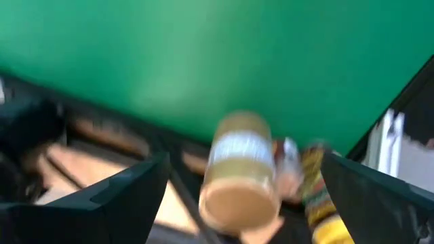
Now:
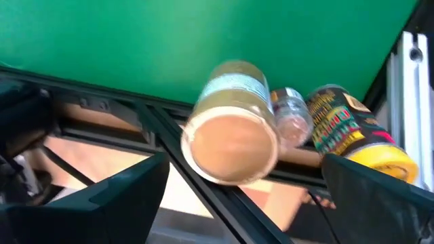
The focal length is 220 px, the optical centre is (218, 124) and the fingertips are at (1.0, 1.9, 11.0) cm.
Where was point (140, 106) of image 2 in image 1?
[150, 136]
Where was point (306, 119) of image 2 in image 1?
[299, 172]
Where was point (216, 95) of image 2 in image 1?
[230, 162]
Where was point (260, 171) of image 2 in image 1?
[261, 225]
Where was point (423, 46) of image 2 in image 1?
[399, 125]
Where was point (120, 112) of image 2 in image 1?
[131, 139]
